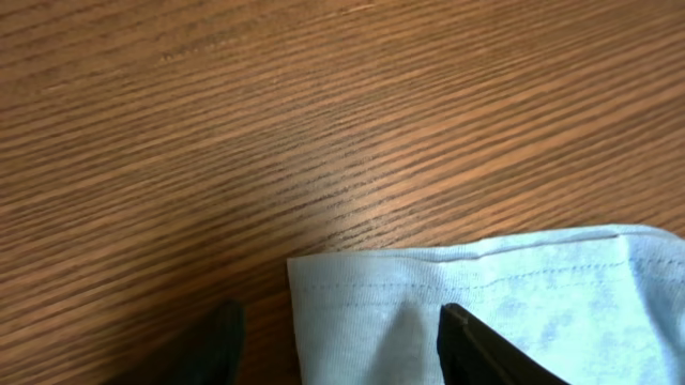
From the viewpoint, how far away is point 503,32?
143 mm

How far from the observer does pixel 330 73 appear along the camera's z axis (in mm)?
131

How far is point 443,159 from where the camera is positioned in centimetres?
12.9

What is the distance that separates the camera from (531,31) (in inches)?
5.70

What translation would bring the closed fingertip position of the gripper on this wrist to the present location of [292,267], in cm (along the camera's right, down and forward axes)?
(-1.6, -0.9, 2.1)

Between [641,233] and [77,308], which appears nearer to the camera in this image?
[77,308]

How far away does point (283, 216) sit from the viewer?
0.12m

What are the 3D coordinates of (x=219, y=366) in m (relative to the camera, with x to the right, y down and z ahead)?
(-0.029, 0.040, 0.080)

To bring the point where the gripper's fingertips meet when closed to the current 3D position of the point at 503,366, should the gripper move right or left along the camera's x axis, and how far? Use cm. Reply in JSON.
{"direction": "right", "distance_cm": 2.9}

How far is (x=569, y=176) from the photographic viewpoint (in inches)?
5.28

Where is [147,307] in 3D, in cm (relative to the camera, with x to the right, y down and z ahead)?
(-6.2, 3.6, 10.9)

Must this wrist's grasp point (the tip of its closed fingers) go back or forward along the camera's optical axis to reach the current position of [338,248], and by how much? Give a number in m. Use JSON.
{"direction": "forward", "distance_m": 0.024}

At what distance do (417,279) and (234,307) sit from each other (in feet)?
0.20

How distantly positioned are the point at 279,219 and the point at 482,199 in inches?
2.91

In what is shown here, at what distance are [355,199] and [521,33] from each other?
100 mm

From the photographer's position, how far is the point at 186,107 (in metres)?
0.12

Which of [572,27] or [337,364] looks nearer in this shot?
[337,364]

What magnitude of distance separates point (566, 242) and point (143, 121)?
0.16 metres

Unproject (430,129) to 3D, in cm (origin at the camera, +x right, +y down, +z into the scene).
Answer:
(3.3, -2.4, 13.1)

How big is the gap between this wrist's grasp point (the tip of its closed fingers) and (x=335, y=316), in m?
0.02

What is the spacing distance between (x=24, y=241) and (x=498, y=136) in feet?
0.55

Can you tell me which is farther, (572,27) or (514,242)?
(572,27)

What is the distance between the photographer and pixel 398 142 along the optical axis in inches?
5.04

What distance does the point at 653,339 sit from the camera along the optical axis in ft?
0.41

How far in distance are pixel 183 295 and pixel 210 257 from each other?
0.01 meters
